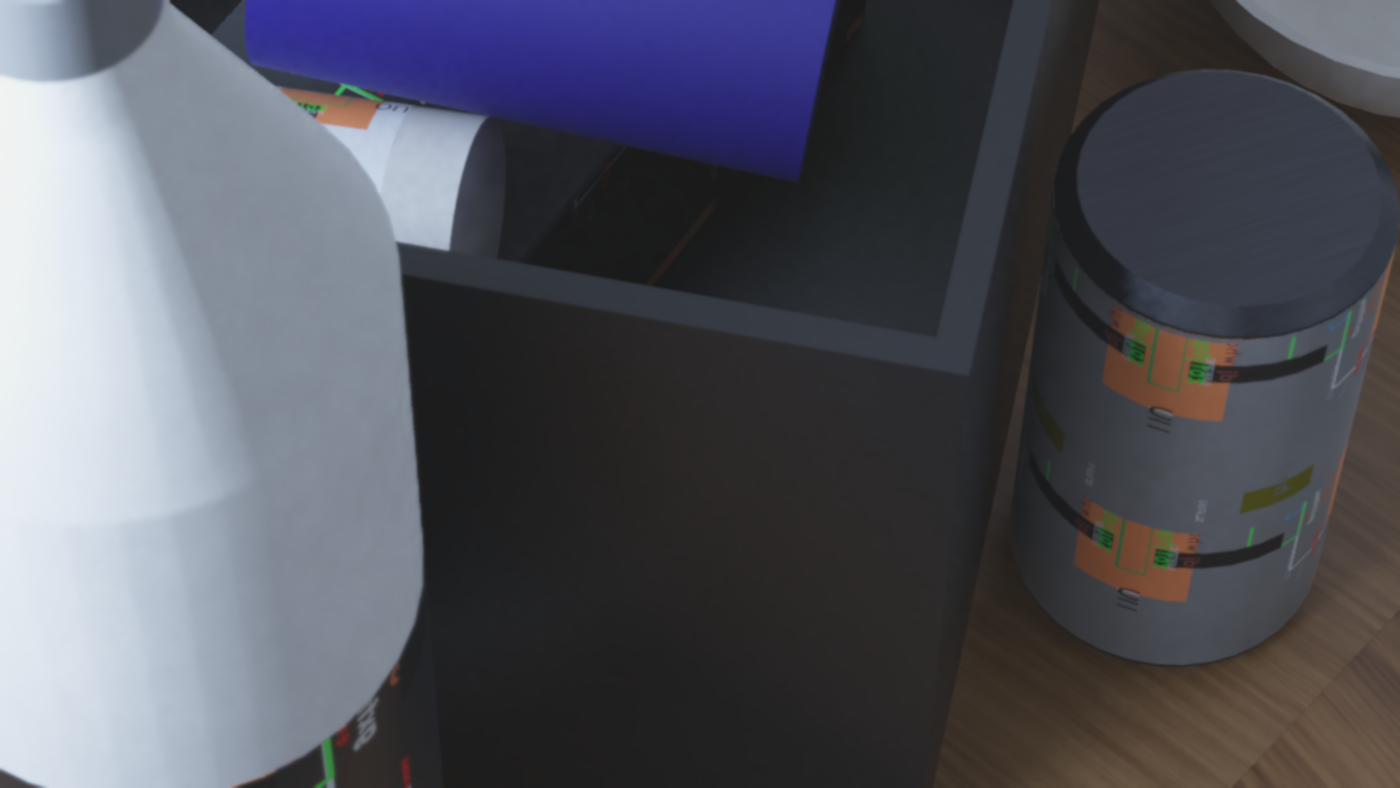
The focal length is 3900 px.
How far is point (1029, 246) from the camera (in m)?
0.796
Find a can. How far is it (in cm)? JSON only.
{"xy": [1197, 362], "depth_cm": 73.3}
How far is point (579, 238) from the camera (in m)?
0.822
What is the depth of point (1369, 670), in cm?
82.2
